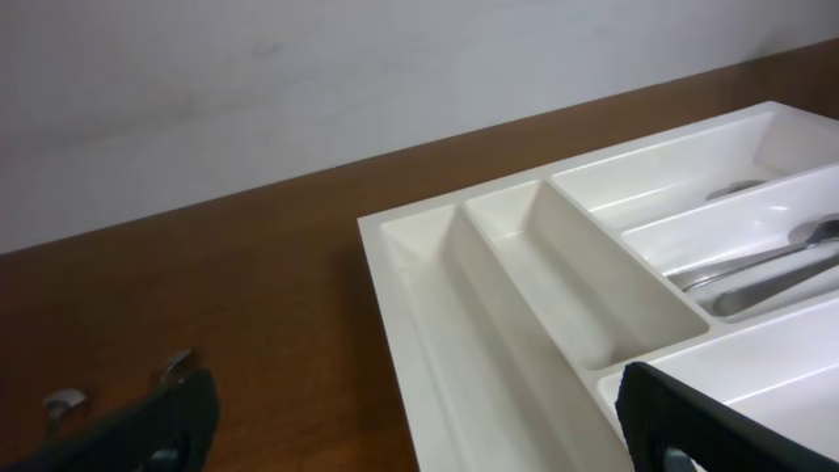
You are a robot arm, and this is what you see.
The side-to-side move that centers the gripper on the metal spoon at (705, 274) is 8.5 in to the right.
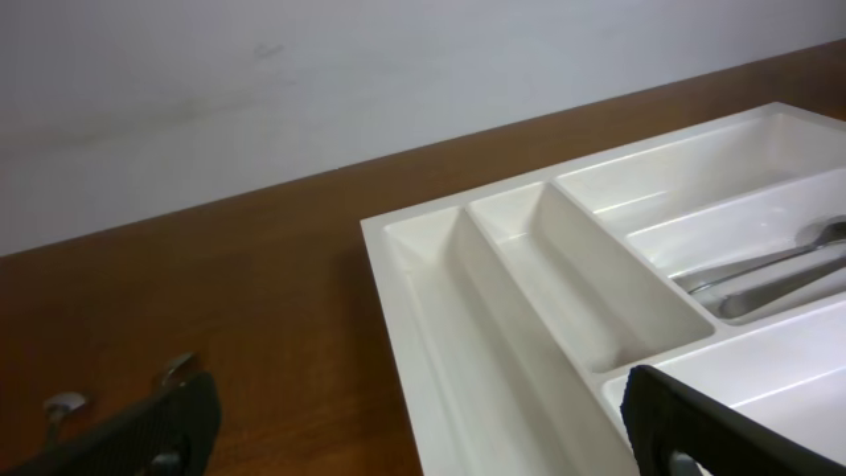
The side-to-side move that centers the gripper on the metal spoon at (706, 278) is 8.3 in to the right.
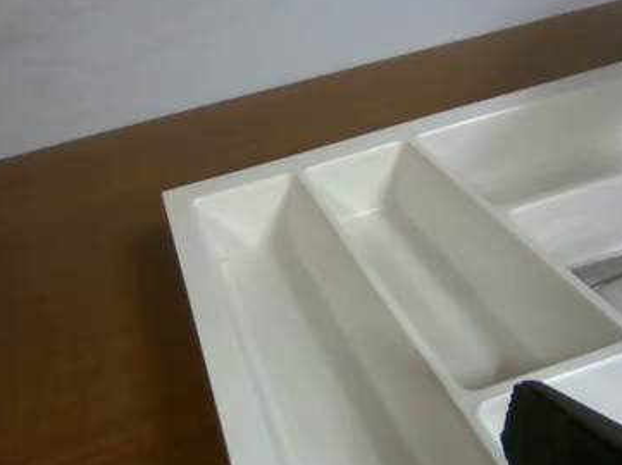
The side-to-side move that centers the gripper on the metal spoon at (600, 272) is 8.0 in to the right.
